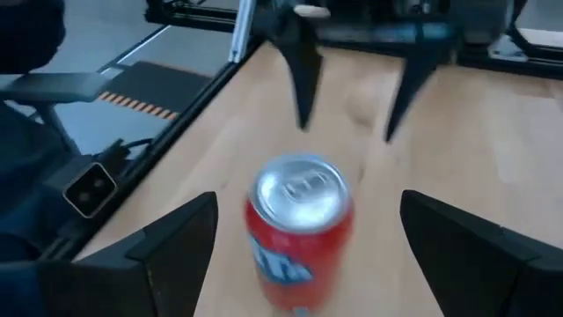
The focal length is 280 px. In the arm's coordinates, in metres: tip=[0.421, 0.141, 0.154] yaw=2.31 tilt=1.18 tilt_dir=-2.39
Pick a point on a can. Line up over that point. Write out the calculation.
Can: at (299, 231)
Going straight down, the gripper lands: below the image
Gap right in the image: about -0.001 m
Gap up in the image: about 0.013 m
Image right, in the arm's axes = (cos(yaw), sin(yaw)) = (cos(2.31), sin(2.31)) = (-0.674, 0.739)
Image up, in the arm's axes = (-sin(yaw), cos(yaw)) = (-0.739, -0.674)
Move = gap right * image right + gap up * image up = -0.001 * (-0.674, 0.739) + 0.013 * (-0.739, -0.674) = (-0.009, -0.010) m
Goal = tip + move = (0.421, 0.141) + (-0.009, -0.010) = (0.412, 0.131) m
Length of the move = sqrt((-0.009)^2 + (-0.010)^2) = 0.013 m
Lined up already (within 0.02 m)? 0.013 < 0.02, so yes
